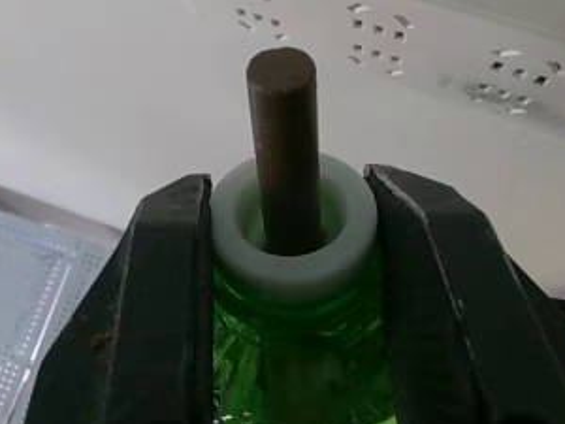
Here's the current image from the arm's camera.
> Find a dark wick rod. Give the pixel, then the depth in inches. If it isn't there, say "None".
(281, 129), 3.2 in
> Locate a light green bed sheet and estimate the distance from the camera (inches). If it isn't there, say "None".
None
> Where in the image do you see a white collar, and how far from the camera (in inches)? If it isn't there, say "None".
(294, 274), 3.3 in
